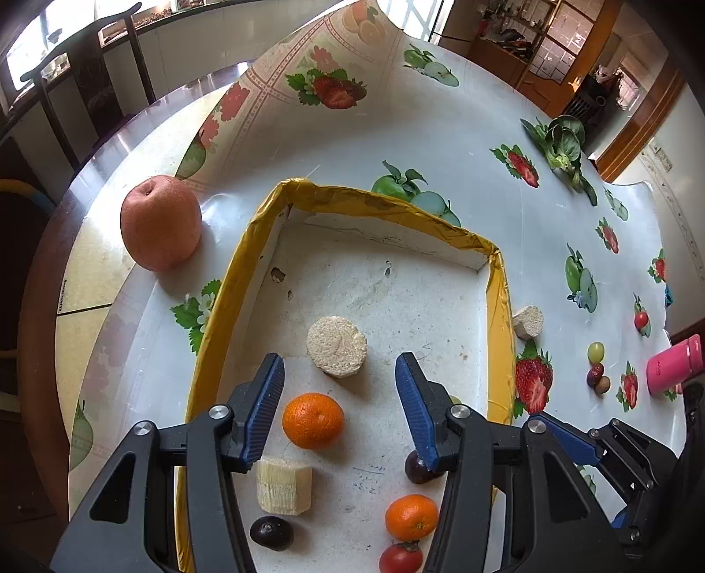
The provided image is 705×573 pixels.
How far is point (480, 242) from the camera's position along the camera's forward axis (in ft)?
0.65

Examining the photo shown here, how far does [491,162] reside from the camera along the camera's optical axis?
258 millimetres

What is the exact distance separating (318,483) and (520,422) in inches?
6.94

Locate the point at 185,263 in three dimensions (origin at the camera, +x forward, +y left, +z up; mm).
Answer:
(194, 124, 21)

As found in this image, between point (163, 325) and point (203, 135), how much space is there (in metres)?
0.17

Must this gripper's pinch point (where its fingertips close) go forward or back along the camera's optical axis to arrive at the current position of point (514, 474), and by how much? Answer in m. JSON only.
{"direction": "back", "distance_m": 0.074}

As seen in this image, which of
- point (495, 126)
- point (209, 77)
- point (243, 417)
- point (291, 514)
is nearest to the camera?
point (243, 417)

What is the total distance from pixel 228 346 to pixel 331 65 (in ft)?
1.05

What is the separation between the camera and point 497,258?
19.4 cm

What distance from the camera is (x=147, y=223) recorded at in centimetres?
14.7

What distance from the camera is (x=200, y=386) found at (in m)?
0.12

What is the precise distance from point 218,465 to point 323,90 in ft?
1.08

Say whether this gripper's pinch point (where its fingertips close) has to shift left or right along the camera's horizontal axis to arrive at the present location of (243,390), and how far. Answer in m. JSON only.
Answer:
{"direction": "left", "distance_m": 0.034}

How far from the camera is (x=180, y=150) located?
0.29 m

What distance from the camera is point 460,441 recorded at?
0.218ft

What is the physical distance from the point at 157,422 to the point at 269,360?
0.12 m

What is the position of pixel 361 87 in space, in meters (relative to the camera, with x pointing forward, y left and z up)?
(0.255, -0.027, 0.238)

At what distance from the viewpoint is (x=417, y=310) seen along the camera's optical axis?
20.3 centimetres

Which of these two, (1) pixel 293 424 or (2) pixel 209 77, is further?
(2) pixel 209 77

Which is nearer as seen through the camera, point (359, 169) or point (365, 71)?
point (359, 169)

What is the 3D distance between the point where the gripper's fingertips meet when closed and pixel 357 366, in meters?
0.03

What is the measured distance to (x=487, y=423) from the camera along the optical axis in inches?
2.67

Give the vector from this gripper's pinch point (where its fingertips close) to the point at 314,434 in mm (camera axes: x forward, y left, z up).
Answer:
(2, 13, -44)

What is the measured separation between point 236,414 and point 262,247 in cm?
12.1

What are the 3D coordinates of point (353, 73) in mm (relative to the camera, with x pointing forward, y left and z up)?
(254, -18, 262)

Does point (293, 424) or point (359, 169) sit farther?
point (359, 169)

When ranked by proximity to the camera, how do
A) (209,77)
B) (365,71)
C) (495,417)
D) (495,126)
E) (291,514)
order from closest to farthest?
(291,514) < (495,417) < (365,71) < (495,126) < (209,77)
